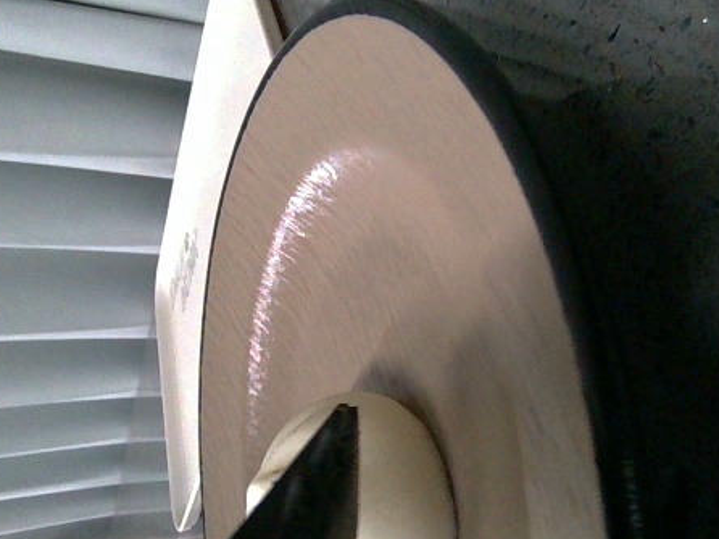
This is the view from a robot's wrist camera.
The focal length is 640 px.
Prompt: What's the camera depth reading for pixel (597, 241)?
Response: 13.2 cm

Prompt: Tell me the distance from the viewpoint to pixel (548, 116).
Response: 14.6 cm

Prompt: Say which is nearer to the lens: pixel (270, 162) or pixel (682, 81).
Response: Pixel (682, 81)

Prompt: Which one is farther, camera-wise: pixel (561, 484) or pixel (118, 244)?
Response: Pixel (118, 244)

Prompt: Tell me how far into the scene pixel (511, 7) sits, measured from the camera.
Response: 15.9 cm

